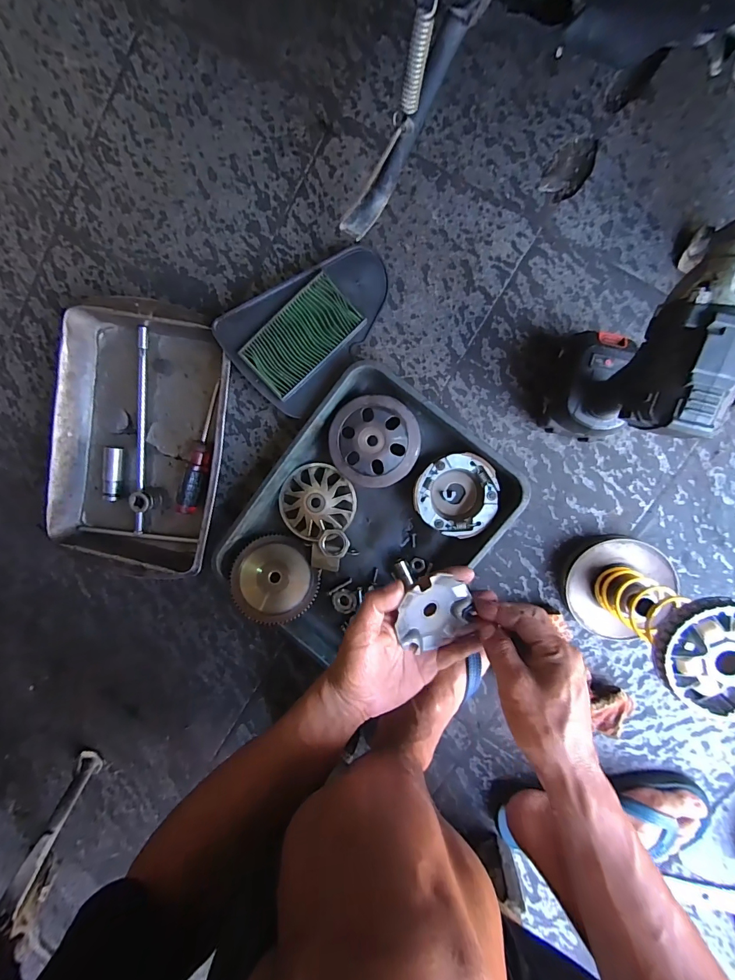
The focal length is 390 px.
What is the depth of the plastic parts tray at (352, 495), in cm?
52.4
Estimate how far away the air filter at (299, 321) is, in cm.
50.3
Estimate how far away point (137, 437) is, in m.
0.528
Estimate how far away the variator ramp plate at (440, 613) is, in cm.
37.1
